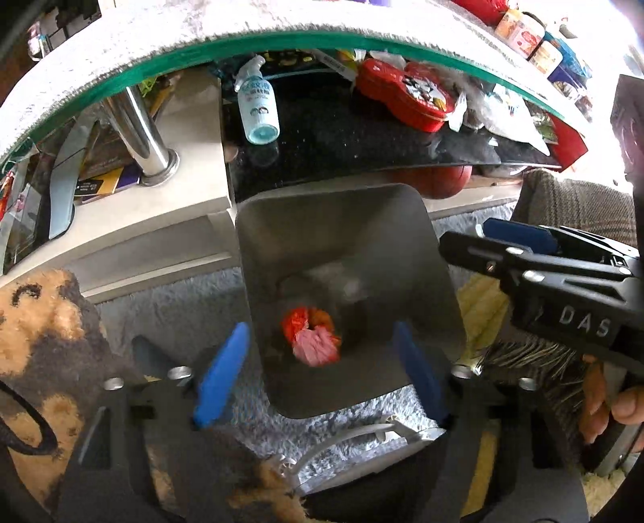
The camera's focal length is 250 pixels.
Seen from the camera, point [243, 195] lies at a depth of 0.237 m.
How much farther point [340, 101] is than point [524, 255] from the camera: 0.222 m.
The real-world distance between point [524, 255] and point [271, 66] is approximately 0.371 m.
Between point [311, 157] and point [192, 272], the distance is 0.279 m.
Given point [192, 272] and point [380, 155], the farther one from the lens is point [192, 272].
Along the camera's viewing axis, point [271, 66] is 0.271 m out.
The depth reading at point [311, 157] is 0.263 m.
